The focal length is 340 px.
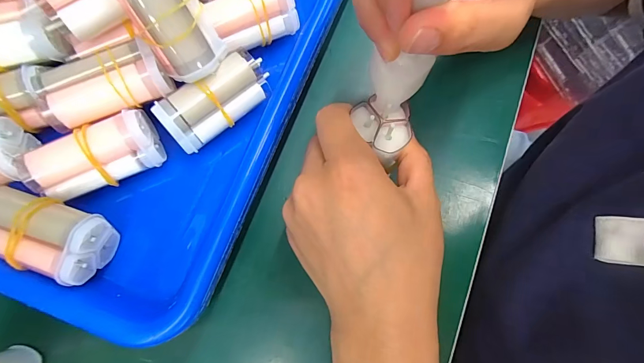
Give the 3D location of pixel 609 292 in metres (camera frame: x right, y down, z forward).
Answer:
(0.141, 0.054, 0.169)

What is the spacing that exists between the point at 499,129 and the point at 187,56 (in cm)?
21.5

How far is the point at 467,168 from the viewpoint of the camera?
26.1cm

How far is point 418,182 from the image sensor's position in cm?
17.8

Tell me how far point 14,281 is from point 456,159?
282 mm

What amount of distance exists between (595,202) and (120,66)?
0.27 m

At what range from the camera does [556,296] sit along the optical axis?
183 millimetres

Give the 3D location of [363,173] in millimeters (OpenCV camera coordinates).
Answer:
(18, -3, 147)

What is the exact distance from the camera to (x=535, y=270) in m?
0.20

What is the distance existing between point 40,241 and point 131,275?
0.04m

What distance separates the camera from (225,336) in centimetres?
22.4

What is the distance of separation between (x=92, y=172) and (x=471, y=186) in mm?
249

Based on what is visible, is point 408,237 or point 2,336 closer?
point 408,237

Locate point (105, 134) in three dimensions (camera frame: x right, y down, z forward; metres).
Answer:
(-0.117, -0.025, 0.186)

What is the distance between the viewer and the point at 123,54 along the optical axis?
188mm

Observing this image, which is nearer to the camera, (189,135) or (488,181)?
(189,135)

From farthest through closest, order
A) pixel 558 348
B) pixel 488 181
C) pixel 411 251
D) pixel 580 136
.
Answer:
pixel 488 181 > pixel 580 136 > pixel 558 348 > pixel 411 251

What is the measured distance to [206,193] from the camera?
0.22m

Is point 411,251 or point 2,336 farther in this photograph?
point 2,336

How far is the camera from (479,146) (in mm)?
259

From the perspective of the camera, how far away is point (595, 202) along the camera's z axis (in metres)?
0.19

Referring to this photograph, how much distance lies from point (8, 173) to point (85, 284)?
7.2 centimetres

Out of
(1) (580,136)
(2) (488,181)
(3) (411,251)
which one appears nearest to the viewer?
(3) (411,251)
